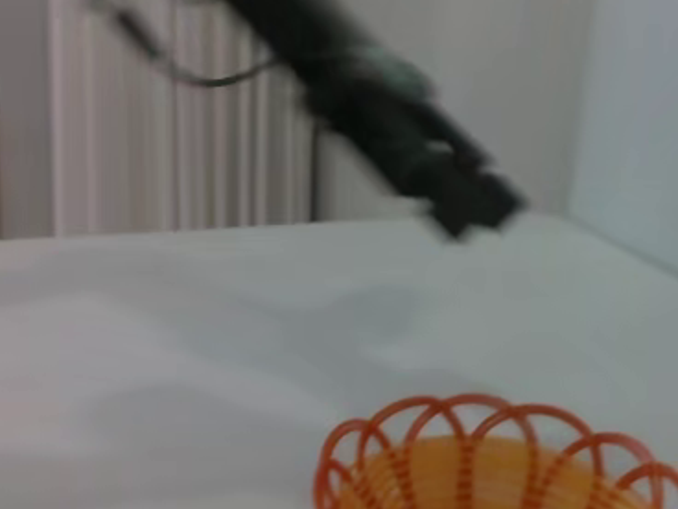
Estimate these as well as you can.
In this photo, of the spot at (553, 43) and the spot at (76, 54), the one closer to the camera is the spot at (553, 43).
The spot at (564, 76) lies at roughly 995 mm from the camera.
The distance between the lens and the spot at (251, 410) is 497 mm.
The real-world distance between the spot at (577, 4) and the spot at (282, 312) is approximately 492 mm.
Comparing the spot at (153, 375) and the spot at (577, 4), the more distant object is the spot at (577, 4).
